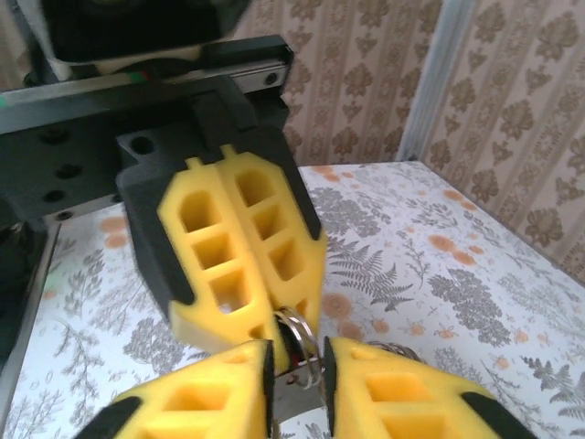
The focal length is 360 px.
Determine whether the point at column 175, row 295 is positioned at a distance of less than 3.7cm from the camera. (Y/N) N
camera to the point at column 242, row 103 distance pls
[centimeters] 11.0cm
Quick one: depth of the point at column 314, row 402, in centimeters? 11.4cm
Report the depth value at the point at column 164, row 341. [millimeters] 363mm
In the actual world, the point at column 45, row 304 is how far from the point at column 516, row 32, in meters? 0.819m
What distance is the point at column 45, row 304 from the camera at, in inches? 15.0in
